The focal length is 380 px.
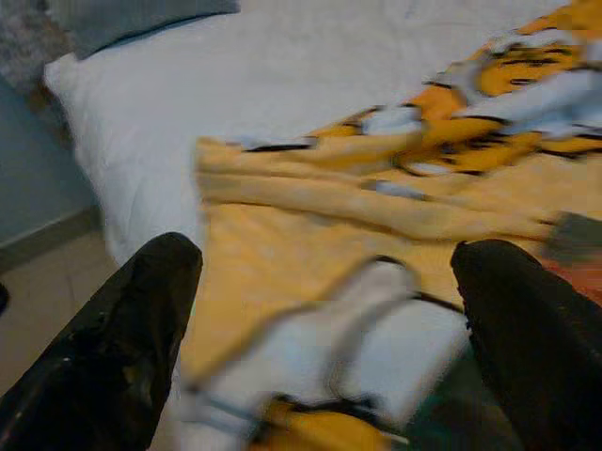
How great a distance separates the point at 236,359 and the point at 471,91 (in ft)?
1.192

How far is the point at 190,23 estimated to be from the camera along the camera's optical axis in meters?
0.883

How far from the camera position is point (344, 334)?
0.649 feet

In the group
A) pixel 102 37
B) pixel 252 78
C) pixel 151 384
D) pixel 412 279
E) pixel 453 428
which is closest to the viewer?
pixel 151 384

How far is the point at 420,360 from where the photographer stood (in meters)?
0.183

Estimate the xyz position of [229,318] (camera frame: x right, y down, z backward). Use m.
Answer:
(-0.041, 0.054, -0.212)

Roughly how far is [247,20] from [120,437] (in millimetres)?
904

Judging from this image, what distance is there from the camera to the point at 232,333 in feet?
0.670

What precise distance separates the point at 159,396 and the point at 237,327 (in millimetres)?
138

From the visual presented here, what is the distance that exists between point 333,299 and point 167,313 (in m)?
0.147

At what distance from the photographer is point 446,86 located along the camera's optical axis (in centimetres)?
42.6

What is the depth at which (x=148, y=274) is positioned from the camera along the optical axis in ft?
0.253

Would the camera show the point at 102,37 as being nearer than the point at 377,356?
No

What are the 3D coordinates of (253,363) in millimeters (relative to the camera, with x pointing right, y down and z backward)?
(-25, 71, -191)

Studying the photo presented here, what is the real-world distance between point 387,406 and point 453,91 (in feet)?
1.158

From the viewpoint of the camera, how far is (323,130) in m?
0.400

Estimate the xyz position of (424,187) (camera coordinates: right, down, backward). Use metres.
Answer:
(0.092, -0.027, -0.287)

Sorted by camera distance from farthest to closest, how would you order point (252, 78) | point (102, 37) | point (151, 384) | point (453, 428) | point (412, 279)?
1. point (102, 37)
2. point (252, 78)
3. point (412, 279)
4. point (453, 428)
5. point (151, 384)

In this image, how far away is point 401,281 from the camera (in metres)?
0.219

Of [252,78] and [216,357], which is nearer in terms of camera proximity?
[216,357]

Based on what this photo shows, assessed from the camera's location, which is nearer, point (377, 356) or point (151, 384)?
point (151, 384)

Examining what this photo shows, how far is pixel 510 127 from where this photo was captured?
1.074ft

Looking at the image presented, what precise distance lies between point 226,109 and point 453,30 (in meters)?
0.370
